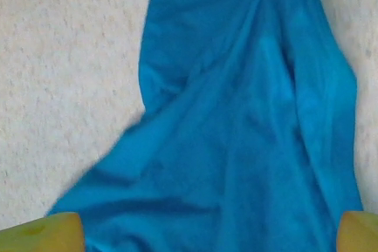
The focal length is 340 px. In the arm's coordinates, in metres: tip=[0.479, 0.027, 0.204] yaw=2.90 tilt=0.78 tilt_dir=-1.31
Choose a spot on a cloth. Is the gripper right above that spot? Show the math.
Cloth: pixel (247, 152)
Spot straight below the gripper: (316, 193)
Error right in the picture ≈ -0.054 m
Error up in the picture ≈ 0.033 m
Picture right, in the arm's axes = (cos(yaw), sin(yaw)) = (cos(2.90), sin(2.90)) = (-0.971, 0.239)
Picture up, in the arm's axes = (-sin(yaw), cos(yaw)) = (-0.239, -0.971)
Move = error right × picture right + error up × picture up = -0.054 × (-0.971, 0.239) + 0.033 × (-0.239, -0.971) = (0.045, -0.045) m
Goal = tip + move = (0.479, 0.027) + (0.045, -0.045) = (0.524, -0.018) m
Length of the move = √(0.045² + (-0.045)²) = 0.064 m
Lined up (within 0.02 m)? 0.064 ≥ 0.02, so no
